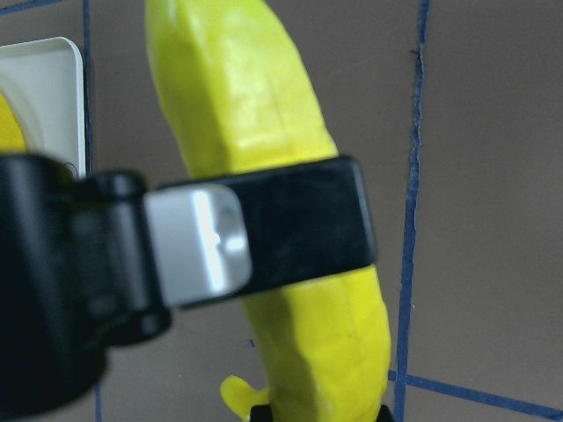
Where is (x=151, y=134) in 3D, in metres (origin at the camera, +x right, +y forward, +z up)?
(-0.151, 0.471, 0.088)

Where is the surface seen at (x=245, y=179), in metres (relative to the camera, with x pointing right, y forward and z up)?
(-0.008, 0.085, 0.006)

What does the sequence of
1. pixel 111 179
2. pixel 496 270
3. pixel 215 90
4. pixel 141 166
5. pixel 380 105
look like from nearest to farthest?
1. pixel 111 179
2. pixel 215 90
3. pixel 496 270
4. pixel 380 105
5. pixel 141 166

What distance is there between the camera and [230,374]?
454 mm

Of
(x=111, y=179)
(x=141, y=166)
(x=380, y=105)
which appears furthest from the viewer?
(x=141, y=166)

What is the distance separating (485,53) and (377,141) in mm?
105

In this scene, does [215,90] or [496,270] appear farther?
[496,270]

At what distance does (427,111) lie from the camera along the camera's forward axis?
0.34 meters

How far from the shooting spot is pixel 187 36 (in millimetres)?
103

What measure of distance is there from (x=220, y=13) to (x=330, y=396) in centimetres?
10.9

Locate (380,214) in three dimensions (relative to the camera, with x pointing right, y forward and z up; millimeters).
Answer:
(87, 363, -5)

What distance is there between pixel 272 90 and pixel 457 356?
0.32 metres

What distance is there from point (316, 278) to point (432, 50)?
30.5 centimetres

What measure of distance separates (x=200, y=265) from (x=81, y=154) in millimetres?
509

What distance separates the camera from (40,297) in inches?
2.60

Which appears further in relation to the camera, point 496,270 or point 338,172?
point 496,270

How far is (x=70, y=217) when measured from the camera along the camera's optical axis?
0.07m

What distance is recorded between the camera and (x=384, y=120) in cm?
35.3

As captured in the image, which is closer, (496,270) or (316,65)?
(496,270)

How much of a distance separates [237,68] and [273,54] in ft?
0.04

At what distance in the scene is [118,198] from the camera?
7.6 centimetres

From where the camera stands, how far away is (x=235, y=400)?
0.538 feet

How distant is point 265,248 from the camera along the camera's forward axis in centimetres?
8.5
